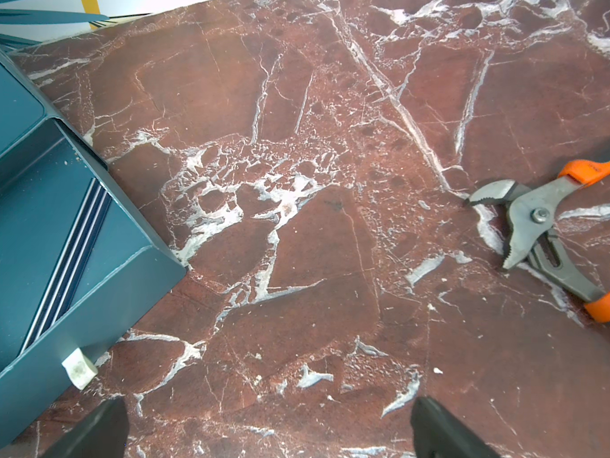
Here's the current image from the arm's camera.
Q: To center the pliers near 531,204 on the gripper's axis, what sideways and vertical motion is required in cm?
A: Before approaching the pliers near 531,204, the arm must first move 19.2 cm right and 1.3 cm up.
Q: Please report the distance between the lens and the pliers near 531,204. (Unit: cm)
A: The range from the camera to the pliers near 531,204 is 22.0 cm.
